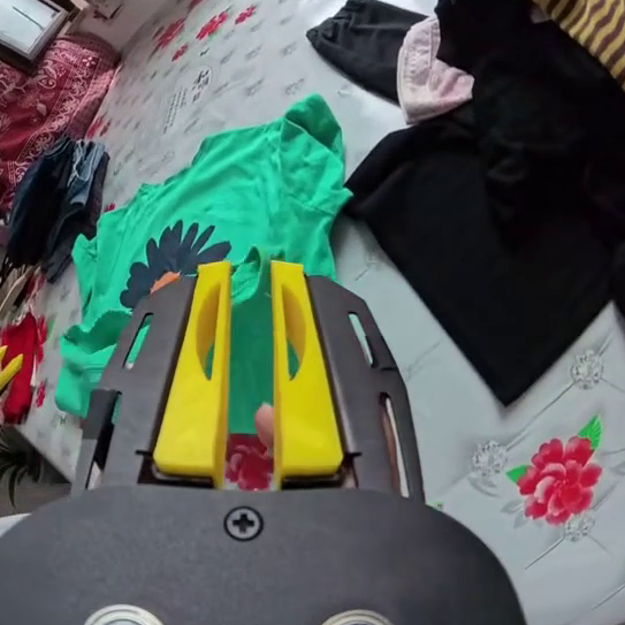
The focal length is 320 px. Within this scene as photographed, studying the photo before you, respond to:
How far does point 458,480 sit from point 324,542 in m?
0.326

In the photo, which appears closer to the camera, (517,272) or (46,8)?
(517,272)

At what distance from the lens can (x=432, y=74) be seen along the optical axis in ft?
1.245

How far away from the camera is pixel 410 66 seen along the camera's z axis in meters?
0.394

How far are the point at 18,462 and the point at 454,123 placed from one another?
93.62 inches

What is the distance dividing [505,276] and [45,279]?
4.447 ft

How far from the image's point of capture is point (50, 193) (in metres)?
0.728

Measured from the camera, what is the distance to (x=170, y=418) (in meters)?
0.066

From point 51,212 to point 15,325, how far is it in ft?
1.774

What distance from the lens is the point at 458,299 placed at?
344mm

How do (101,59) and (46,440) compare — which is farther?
(101,59)

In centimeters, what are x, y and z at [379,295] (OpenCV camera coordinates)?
(8.1, -2.0, 39.1)

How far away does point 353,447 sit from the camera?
69mm

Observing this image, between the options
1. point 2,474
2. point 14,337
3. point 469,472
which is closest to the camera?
point 469,472

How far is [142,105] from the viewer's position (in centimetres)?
95.7

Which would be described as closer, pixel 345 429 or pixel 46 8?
pixel 345 429

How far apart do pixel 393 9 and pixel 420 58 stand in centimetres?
20.9

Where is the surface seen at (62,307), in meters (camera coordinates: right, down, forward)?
(-0.809, 0.003, 0.852)

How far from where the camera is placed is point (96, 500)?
44mm

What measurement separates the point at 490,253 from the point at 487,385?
13.7 centimetres

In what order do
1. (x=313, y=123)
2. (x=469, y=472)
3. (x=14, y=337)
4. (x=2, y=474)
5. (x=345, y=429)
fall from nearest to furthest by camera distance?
(x=345, y=429) → (x=469, y=472) → (x=313, y=123) → (x=14, y=337) → (x=2, y=474)

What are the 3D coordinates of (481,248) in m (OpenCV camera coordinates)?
(0.193, -0.066, 0.342)

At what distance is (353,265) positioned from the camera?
1.362ft
